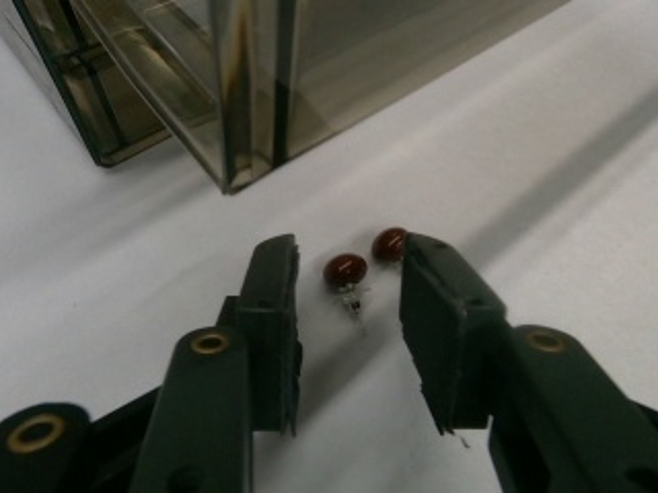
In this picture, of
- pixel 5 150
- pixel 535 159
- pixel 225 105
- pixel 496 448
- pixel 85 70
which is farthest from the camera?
pixel 535 159

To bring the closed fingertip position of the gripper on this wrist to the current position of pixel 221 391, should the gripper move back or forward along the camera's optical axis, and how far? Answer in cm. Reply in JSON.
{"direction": "back", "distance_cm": 5.5}

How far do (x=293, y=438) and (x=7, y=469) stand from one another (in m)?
0.065

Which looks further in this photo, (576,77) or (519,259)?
(576,77)

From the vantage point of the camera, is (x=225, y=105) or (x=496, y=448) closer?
(x=225, y=105)

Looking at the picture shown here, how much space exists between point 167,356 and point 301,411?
0.116 ft

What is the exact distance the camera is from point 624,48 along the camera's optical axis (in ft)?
0.628

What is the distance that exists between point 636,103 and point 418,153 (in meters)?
0.093

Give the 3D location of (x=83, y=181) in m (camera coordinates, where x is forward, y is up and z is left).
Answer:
(0.130, 0.020, 0.074)

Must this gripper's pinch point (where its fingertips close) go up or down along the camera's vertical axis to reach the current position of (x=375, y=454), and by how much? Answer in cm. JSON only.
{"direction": "down", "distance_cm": 4.0}

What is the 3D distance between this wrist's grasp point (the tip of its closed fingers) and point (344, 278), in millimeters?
4

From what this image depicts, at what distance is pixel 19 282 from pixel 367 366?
0.307ft

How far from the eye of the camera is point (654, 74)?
0.185m

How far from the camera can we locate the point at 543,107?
0.550 feet

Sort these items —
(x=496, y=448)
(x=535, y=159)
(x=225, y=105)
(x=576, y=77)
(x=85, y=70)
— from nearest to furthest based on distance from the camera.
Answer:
(x=225, y=105) < (x=496, y=448) < (x=85, y=70) < (x=535, y=159) < (x=576, y=77)

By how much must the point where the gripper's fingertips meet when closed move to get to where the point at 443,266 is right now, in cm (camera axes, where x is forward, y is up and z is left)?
(-3.1, 0.4, -1.8)

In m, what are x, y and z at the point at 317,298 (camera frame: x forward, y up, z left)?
(0.120, -0.014, 0.003)

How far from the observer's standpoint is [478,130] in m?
0.158

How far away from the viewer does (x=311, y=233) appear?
5.12 inches

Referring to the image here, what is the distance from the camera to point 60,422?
55 mm

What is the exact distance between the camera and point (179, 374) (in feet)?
0.200

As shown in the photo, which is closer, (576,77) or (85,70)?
(85,70)

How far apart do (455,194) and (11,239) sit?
131 millimetres

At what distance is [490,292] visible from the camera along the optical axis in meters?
0.075

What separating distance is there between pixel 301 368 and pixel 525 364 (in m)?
0.060

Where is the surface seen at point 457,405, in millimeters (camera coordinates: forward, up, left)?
(75, -27, -21)

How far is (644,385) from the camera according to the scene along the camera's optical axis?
0.119 meters
